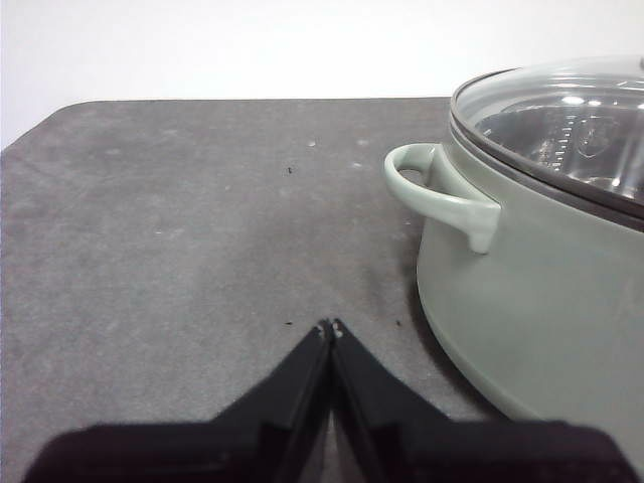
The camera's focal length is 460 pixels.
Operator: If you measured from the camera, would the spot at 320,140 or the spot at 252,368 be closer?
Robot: the spot at 252,368
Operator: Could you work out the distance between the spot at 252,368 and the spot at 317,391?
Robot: 7.2 in
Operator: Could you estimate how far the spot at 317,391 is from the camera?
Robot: 3.9 in
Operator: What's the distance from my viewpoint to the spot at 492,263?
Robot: 8.0 in
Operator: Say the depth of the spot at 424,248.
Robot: 10.8 in
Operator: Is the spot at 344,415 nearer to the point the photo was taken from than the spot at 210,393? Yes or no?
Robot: yes
